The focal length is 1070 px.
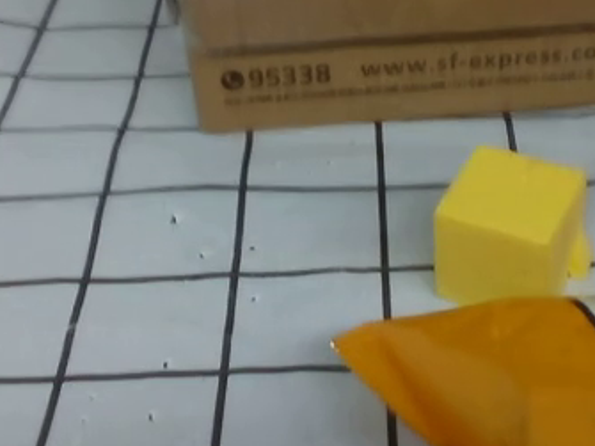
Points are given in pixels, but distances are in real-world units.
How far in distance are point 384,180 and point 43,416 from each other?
14.1 centimetres

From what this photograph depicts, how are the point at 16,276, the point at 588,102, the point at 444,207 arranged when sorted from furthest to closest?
the point at 588,102
the point at 16,276
the point at 444,207

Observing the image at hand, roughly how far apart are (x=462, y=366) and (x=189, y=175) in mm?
163

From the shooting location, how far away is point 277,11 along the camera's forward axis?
0.362m

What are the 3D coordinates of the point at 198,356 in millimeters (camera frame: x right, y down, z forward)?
(-29, 39, 321)

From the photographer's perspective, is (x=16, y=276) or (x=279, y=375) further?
(x=16, y=276)

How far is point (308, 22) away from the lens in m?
0.366

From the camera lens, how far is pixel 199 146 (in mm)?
399

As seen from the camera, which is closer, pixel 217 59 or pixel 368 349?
pixel 368 349

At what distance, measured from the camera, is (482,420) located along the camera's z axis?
24.4cm

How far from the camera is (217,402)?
0.308 m

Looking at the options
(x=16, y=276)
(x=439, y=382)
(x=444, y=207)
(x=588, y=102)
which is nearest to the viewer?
(x=439, y=382)

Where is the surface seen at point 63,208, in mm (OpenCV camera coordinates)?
(-81, -5, 377)

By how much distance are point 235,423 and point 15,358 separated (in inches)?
2.87

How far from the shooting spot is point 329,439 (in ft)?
0.966

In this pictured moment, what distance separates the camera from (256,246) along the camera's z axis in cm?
35.6

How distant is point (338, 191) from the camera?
375mm

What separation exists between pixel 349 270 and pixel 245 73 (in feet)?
0.281

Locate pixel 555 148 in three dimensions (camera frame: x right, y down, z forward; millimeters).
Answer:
(93, -27, 383)

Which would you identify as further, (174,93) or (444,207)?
(174,93)

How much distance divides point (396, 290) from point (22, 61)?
207 millimetres

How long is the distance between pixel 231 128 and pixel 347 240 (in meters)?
0.074

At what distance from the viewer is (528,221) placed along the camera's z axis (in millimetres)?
302
